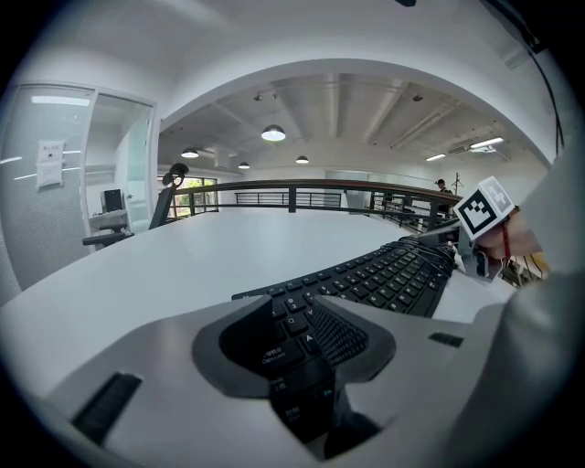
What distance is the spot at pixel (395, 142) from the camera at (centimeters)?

417.6 centimeters

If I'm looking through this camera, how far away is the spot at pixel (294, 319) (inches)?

4.2 inches

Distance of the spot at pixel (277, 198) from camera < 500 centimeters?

No

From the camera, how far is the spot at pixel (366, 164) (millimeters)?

5387 millimeters

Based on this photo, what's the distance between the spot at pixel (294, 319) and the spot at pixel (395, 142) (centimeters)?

685.1 centimeters

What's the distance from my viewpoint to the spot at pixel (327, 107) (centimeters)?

317.7 centimeters

